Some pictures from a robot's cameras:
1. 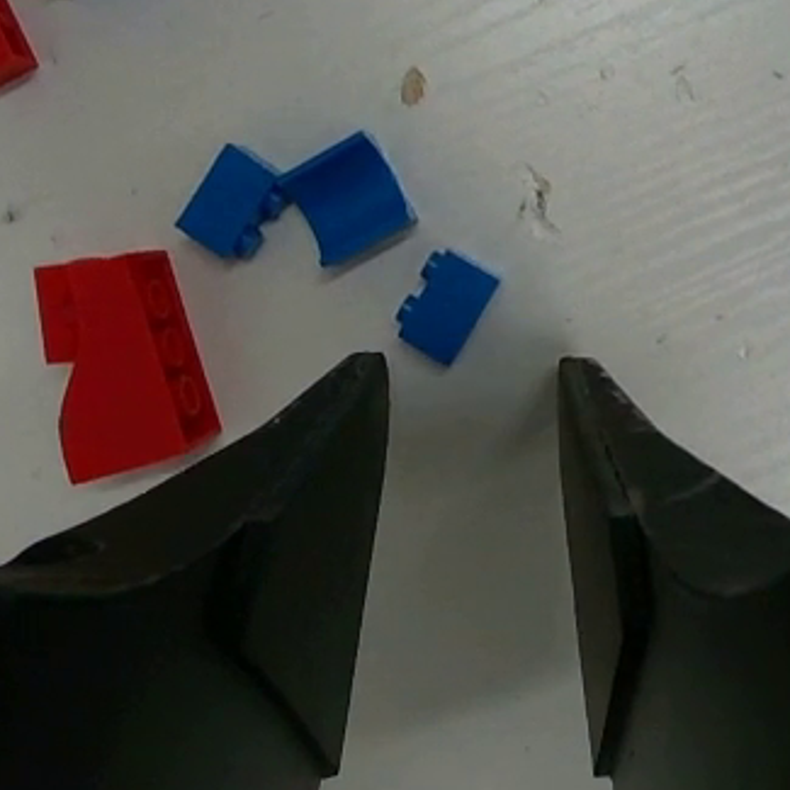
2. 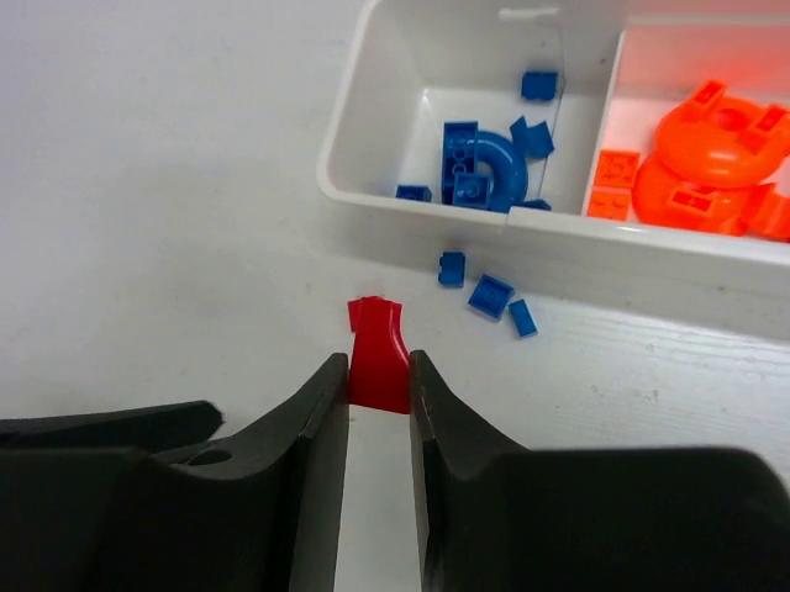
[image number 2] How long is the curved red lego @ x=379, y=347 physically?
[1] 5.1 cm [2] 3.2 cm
2
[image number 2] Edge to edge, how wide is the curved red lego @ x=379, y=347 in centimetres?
1.6 cm
